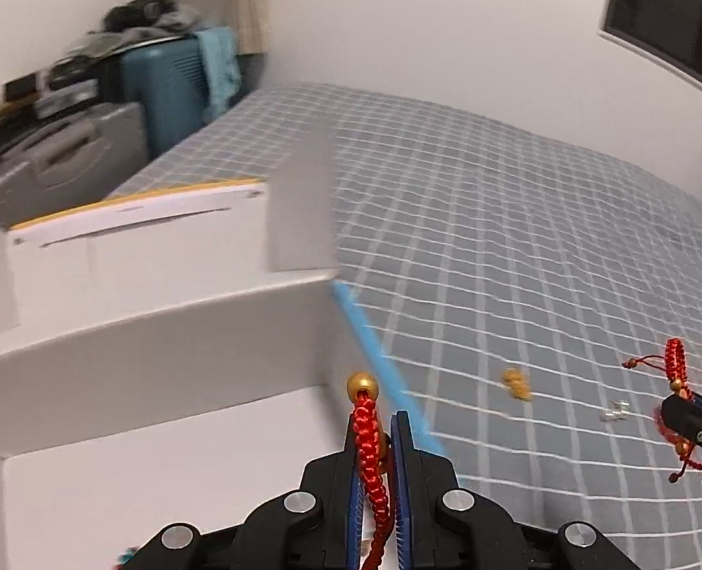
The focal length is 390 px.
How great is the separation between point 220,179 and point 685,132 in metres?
1.327

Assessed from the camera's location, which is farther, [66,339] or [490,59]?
[490,59]

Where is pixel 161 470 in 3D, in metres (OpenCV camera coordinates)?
(-0.151, 0.139, 0.257)

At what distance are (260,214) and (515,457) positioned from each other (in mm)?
387

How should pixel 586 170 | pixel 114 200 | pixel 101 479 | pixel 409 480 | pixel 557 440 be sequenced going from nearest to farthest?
pixel 409 480, pixel 101 479, pixel 557 440, pixel 114 200, pixel 586 170

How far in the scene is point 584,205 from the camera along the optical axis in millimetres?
792

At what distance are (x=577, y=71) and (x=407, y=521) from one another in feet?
4.054

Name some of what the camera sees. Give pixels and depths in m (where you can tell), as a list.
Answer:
- open white box [136,362]: 0.238 m
- bed [539,247]: 0.609 m
- red braided cord bracelet [370,482]

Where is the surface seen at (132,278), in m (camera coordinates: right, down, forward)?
(-0.257, -0.014, 0.413)

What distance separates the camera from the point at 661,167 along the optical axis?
0.934 metres

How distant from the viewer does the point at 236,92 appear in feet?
3.280

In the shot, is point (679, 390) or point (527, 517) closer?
point (679, 390)

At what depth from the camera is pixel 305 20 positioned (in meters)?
0.995

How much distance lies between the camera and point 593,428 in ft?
1.057

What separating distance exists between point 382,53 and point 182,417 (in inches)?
43.12

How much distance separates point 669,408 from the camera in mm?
154

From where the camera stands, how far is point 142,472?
0.831 feet

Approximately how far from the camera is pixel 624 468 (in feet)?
0.921
